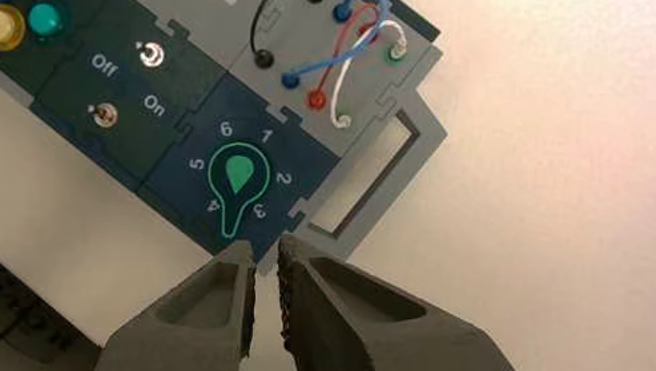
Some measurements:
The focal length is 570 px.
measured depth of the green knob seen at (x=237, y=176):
0.376 m
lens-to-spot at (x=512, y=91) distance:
0.494 m
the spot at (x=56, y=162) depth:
0.469 m
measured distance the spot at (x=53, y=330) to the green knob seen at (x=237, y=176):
0.542 m
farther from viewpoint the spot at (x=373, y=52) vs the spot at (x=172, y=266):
the spot at (x=172, y=266)
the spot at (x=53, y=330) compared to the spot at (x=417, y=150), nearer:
the spot at (x=417, y=150)
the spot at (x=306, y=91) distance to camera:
0.395 m
